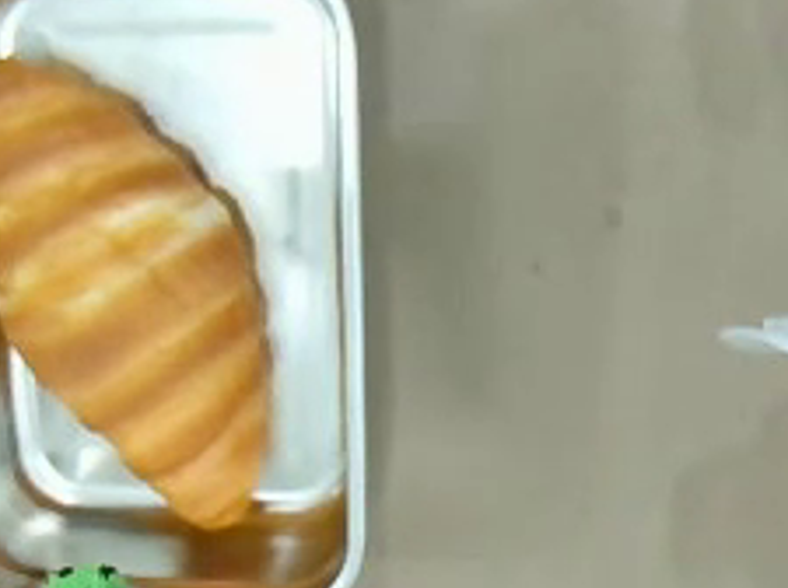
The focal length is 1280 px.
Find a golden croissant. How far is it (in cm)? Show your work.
Location: (120, 264)
Endpoints: (34, 369), (213, 191)
Span in pixels = √((213 − 34)² + (369 − 191)²) = 252 px
Physical span ≈ 6.9 cm
Distance from the camera = focal length × physical span / span in pixels = 1280 × 6.9 / 252 = 35.0 cm
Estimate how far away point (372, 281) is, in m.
0.37
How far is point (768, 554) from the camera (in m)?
0.39
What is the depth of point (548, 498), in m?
0.39
